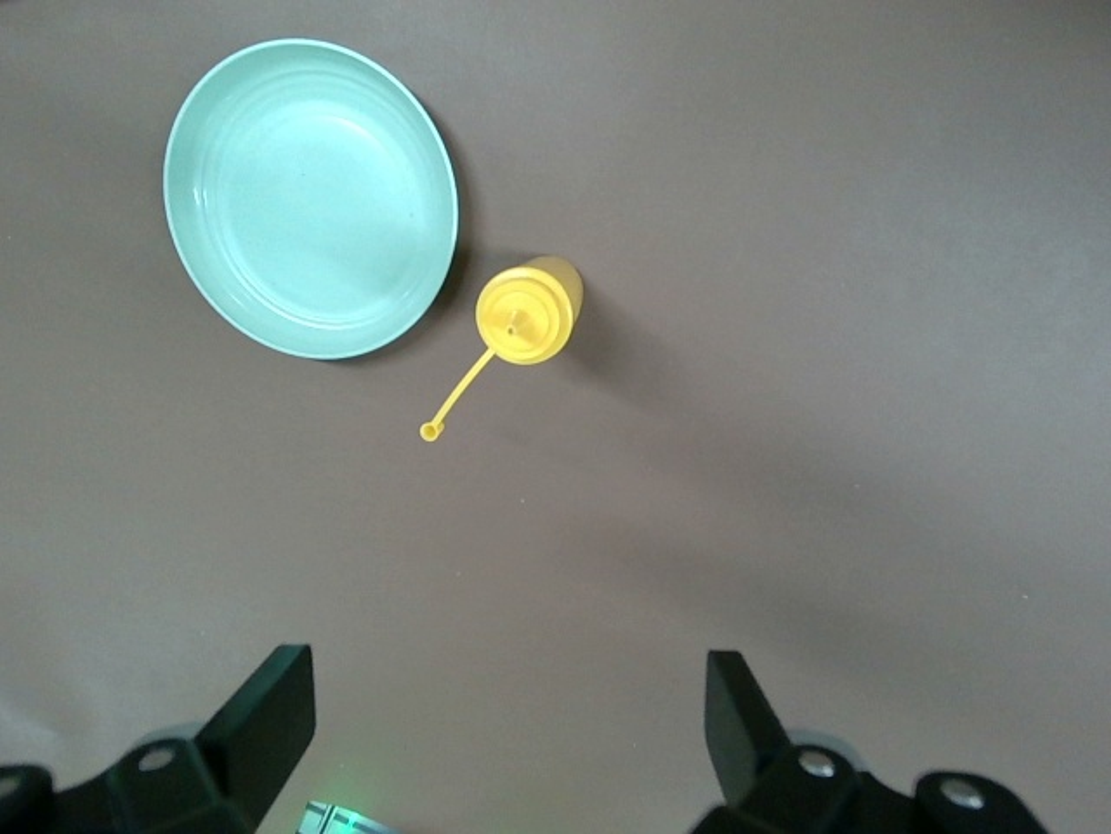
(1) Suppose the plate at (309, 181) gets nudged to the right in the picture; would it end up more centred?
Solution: Yes.
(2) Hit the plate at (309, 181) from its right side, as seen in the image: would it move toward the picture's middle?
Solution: No.
